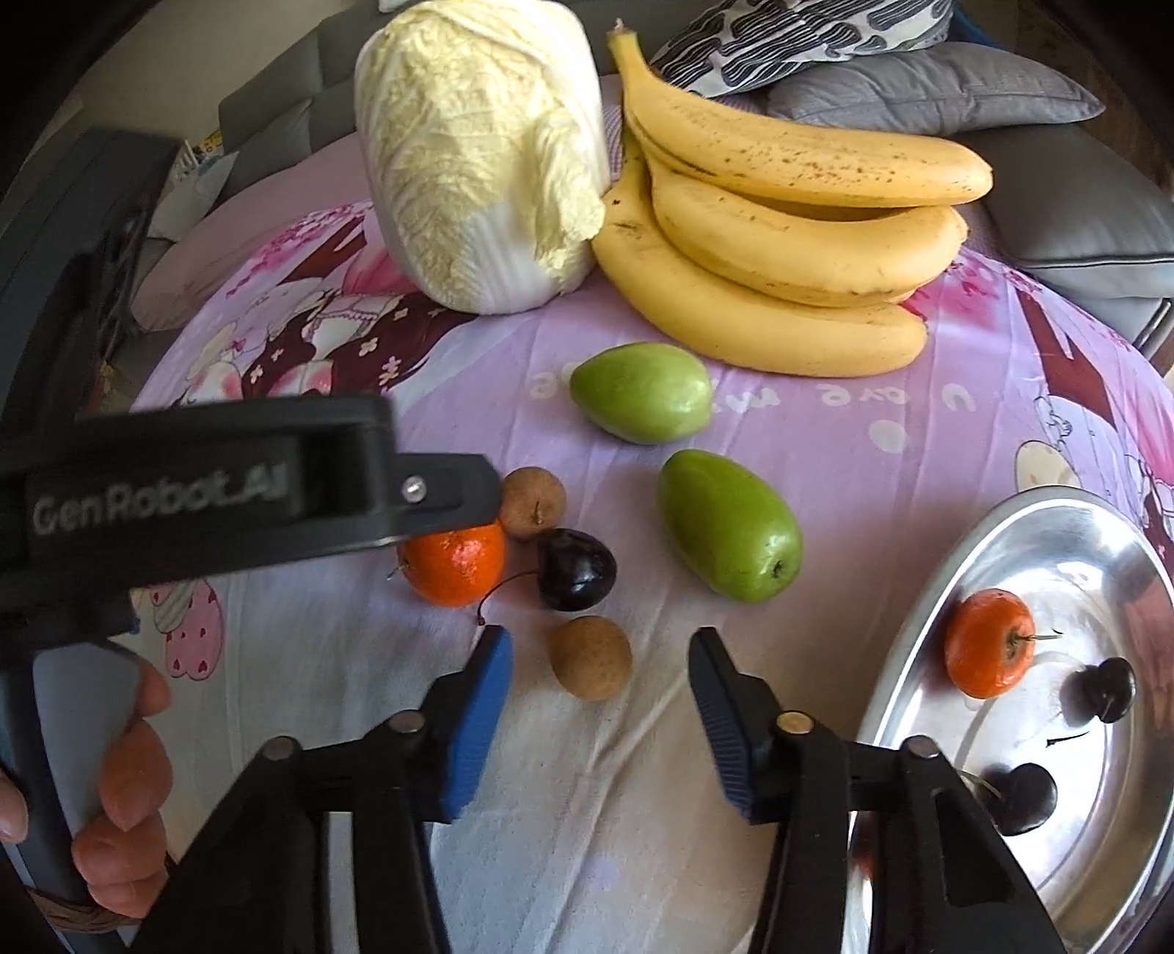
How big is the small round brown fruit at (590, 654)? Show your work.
Physical size ≈ 2.7 cm
Edge pixels: (578, 617), (605, 700)
Size in pixels = sqrt((605 - 578)^2 + (700 - 617)^2) = 87 px
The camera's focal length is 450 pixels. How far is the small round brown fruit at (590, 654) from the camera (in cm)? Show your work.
Distance = focal length * physical size / size in pixels = 450 * 2.7 / 87 = 14.0 cm
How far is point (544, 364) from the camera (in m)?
0.195
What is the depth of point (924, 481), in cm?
14.5
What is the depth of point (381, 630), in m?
0.157
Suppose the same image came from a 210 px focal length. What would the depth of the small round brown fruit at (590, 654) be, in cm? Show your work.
Distance = focal length * physical size / size in pixels = 210 * 2.7 / 87 = 6.5 cm
